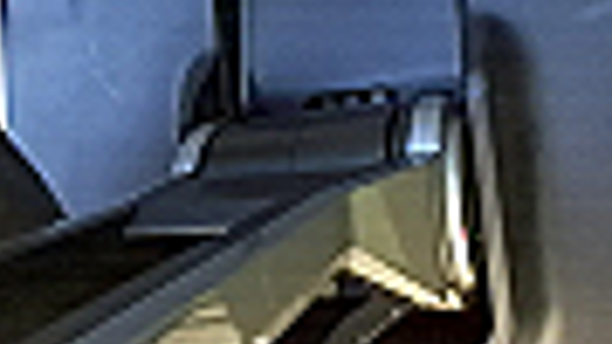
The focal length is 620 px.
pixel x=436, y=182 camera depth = 0.323m
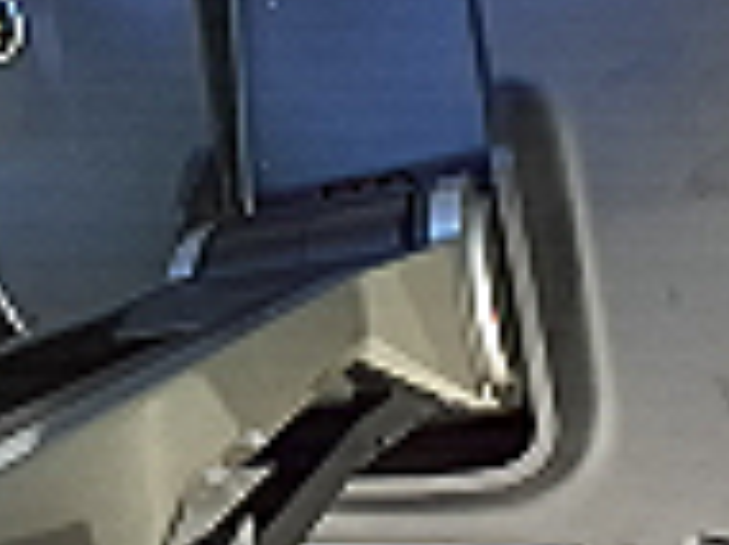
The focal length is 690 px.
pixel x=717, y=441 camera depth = 0.366m
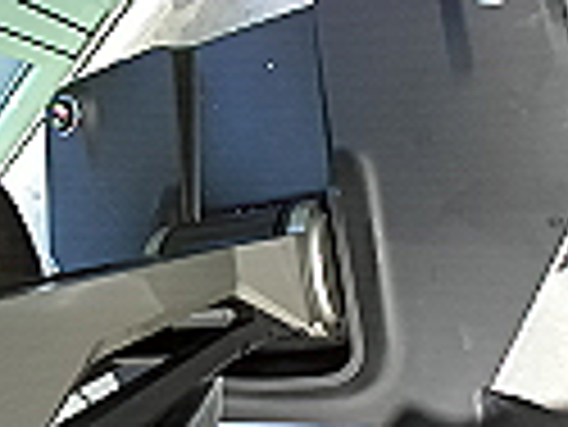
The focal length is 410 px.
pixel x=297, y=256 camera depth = 0.329m
